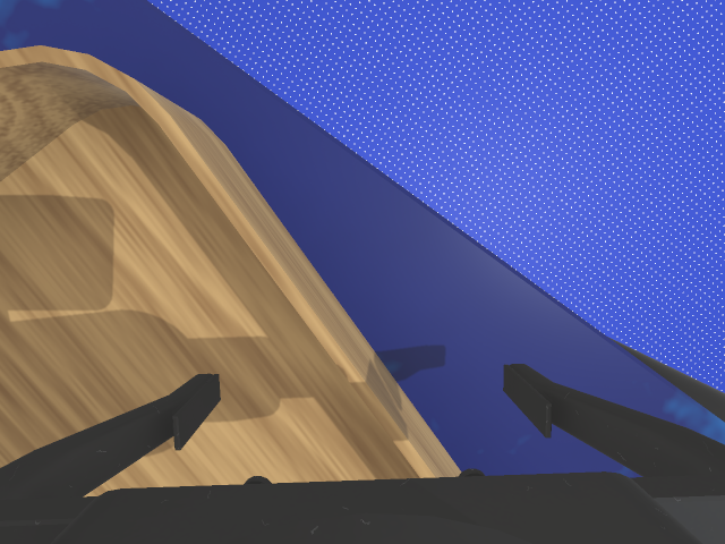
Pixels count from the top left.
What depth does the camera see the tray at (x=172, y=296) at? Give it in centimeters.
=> Around 15.9cm.
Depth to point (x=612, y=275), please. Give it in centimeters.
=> Point (x=612, y=275) sits about 108.3cm away.
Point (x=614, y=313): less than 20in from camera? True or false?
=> false
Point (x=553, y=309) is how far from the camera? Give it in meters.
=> It's roughly 0.163m from the lens.
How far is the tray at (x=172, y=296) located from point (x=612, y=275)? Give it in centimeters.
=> The distance is about 121.5cm.
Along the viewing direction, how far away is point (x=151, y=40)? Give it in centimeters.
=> The depth is 14.8cm.
